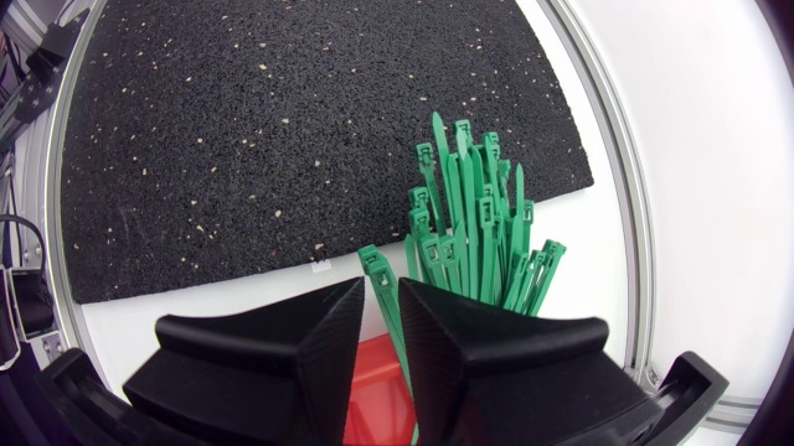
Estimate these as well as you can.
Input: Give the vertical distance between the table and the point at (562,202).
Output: ~0 mm
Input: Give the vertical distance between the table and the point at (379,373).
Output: ~64 mm
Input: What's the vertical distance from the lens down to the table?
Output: ~209 mm
